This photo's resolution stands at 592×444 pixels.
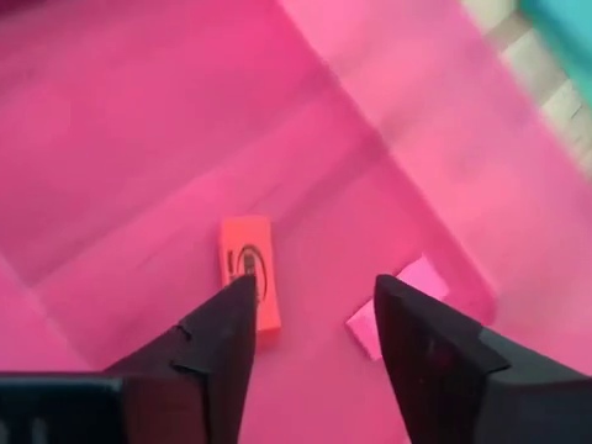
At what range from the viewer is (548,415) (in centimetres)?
4.9

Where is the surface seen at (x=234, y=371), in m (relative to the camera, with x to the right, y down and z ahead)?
(-0.012, 0.029, 0.076)

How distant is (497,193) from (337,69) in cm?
9.8

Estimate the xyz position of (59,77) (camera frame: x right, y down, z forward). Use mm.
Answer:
(-94, -57, 155)

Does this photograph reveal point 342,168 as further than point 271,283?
Yes

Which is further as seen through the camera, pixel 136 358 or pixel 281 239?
pixel 281 239

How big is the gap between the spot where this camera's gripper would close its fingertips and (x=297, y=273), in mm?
64

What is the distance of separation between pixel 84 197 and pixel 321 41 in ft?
0.445

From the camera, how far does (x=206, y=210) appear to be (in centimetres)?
16.5

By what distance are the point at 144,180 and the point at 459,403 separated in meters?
0.135

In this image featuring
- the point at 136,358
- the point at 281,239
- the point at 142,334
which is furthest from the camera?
the point at 281,239

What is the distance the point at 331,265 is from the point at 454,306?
0.069 m

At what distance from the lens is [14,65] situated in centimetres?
15.0

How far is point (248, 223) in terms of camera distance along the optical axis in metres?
0.165

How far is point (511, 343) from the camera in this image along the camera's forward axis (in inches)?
2.77

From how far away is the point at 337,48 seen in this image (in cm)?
20.2

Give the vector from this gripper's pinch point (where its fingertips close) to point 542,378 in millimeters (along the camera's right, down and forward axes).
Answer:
(28, 2, -52)

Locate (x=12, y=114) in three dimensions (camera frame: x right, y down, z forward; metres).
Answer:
(-0.106, -0.040, 0.146)

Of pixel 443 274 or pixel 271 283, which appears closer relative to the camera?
pixel 271 283

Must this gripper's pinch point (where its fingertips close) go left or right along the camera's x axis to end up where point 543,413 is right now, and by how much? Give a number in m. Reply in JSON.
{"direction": "right", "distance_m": 0.023}

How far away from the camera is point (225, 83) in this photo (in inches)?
7.16

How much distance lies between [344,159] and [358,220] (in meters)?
0.031

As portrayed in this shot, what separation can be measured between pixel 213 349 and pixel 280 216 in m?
0.114

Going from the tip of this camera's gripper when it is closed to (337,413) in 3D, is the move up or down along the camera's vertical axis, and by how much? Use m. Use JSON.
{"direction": "down", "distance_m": 0.060}

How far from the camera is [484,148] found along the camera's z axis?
17.7 cm

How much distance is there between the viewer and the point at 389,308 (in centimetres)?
9.4

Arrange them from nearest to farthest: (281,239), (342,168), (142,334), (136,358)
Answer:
(136,358) → (142,334) → (281,239) → (342,168)
